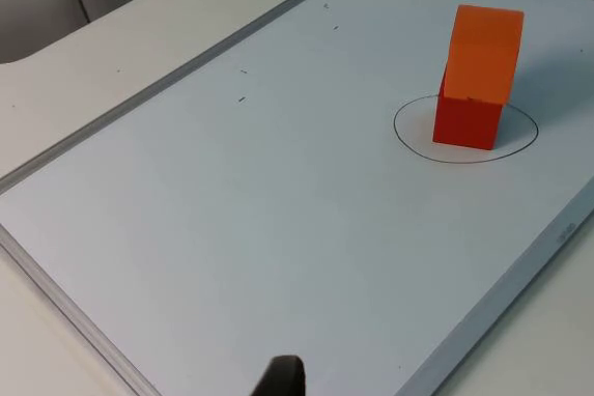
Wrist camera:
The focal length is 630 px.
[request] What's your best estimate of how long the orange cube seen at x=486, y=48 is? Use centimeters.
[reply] Roughly 11.1 centimeters.
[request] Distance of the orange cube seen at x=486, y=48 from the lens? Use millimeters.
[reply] Roughly 460 millimeters.
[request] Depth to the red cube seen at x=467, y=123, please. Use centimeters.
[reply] Roughly 51.4 centimeters.
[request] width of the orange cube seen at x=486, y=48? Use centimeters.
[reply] Roughly 5.2 centimeters.
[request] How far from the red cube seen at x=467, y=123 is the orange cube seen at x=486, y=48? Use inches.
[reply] Roughly 2.8 inches.
